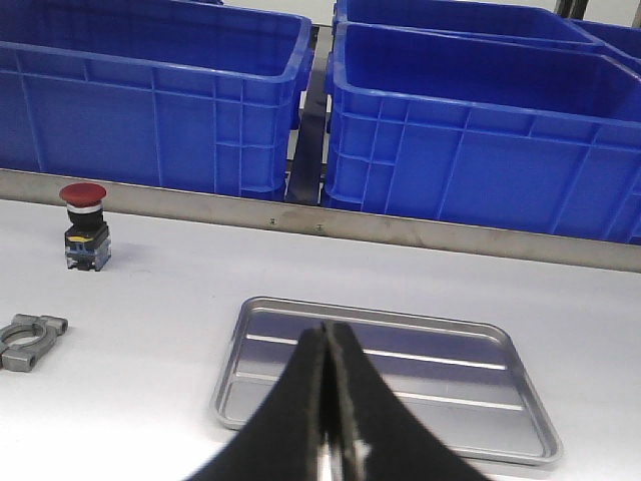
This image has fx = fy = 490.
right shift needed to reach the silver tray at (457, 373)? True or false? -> True.
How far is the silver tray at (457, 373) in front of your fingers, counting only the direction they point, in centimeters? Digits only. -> 23.4
